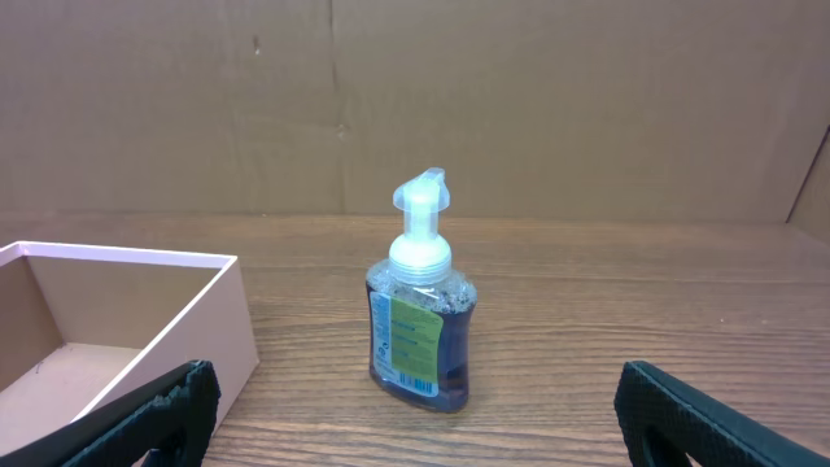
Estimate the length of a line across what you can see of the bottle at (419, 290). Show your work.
Physical size ≈ 7.5 cm
Opposite edges: (368, 293), (475, 288)
Size in the image = √((475 - 368)² + (293 - 288)²) = 107 px
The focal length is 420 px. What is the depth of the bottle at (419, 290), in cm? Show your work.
Depth = focal length · physical size / size in the image = 420 · 7.5 / 107 = 29.4 cm
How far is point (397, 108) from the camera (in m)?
0.569
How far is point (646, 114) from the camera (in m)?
0.562
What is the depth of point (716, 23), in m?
0.511
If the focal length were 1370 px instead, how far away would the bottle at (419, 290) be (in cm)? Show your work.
Depth = focal length · physical size / size in the image = 1370 · 7.5 / 107 = 96.0 cm
